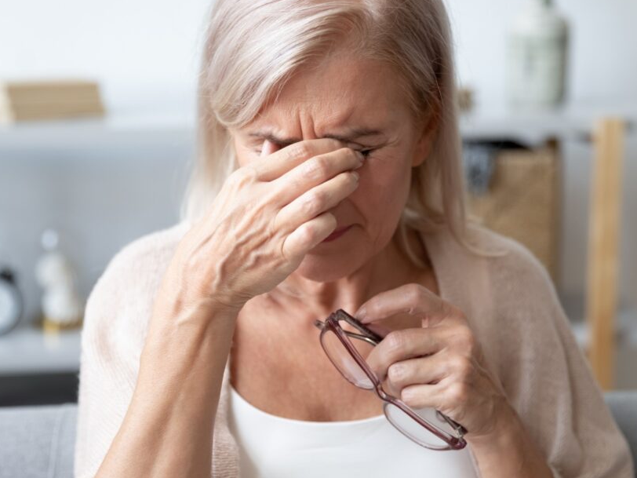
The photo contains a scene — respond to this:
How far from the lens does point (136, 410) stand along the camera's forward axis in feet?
3.61

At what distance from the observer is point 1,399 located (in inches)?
106

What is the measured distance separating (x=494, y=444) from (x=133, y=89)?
1715mm

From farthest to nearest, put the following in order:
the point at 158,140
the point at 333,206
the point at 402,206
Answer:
1. the point at 158,140
2. the point at 402,206
3. the point at 333,206

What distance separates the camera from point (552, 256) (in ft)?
7.96

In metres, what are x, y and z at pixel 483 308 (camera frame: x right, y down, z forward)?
(0.24, 0.10, 1.38)

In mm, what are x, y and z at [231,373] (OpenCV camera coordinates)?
(-118, 181, 1284)

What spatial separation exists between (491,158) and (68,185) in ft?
3.84

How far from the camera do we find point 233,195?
1.05 m

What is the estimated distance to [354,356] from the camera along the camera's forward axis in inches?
44.8

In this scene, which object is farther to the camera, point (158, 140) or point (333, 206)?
point (158, 140)

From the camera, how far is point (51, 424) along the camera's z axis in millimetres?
1473

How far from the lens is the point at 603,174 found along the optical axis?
234 centimetres

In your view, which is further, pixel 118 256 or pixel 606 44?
pixel 606 44

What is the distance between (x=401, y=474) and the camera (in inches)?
49.0

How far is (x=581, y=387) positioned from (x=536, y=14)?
1.24m

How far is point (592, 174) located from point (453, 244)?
1.41 m

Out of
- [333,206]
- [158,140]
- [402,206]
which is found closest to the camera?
[333,206]

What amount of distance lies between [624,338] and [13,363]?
1.56 m

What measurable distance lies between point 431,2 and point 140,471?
0.67 m

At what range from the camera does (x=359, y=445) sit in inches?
48.8

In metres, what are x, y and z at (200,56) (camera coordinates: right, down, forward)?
(-0.15, -0.24, 1.24)

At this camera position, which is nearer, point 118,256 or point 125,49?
point 118,256
